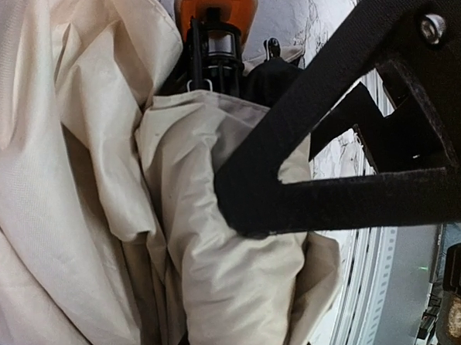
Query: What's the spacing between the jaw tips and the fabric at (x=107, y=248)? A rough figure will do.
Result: 6 cm.
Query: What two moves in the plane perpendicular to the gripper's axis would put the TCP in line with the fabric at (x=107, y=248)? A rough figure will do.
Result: Left by 5 cm, up by 3 cm.
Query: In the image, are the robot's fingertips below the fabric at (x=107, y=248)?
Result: Yes.
